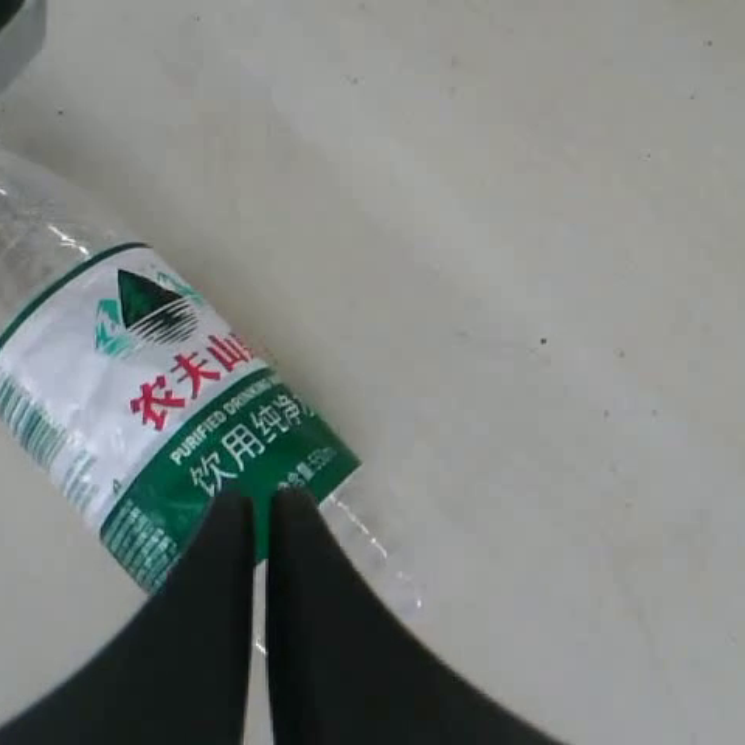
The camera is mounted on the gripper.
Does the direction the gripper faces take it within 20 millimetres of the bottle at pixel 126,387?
No
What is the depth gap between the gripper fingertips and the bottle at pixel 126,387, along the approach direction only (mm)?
Approximately 86 millimetres
